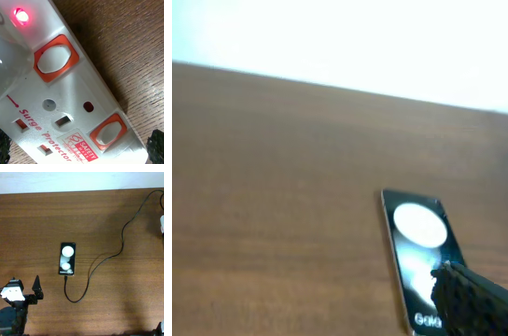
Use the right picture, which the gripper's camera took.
Question for the scene: gripper goes 6 cm ahead in its facing direction — is the phone at (418, 257) still beyond it?
yes
Is the phone at (418, 257) on the left or right of the gripper as seen in the photo?
I'm going with right.
